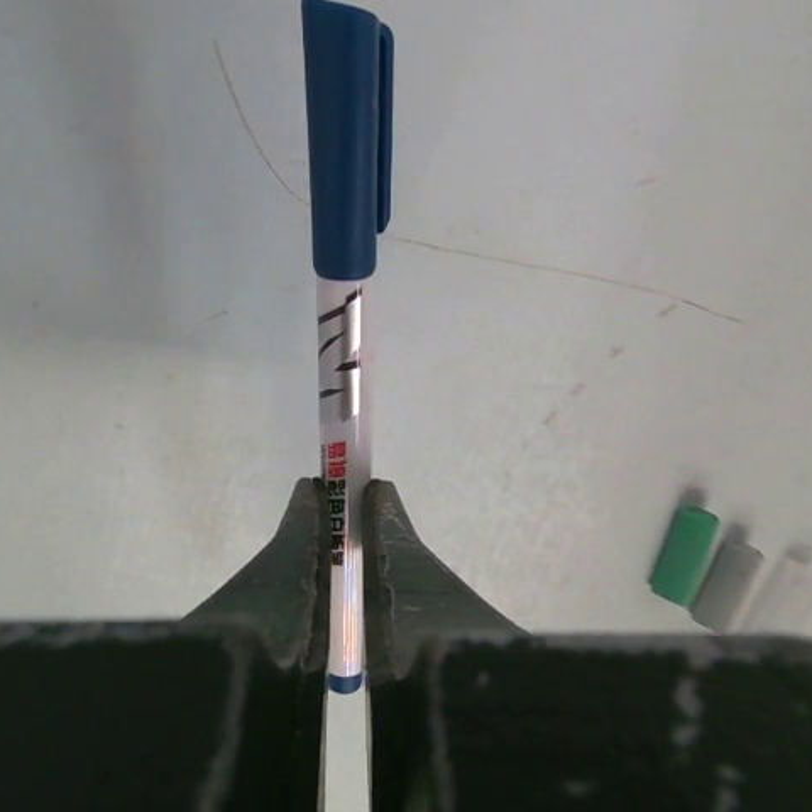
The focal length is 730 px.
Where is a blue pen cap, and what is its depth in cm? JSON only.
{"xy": [344, 32], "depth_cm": 10.4}
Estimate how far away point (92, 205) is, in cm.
15.4
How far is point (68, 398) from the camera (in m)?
0.17
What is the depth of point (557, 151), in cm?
18.2
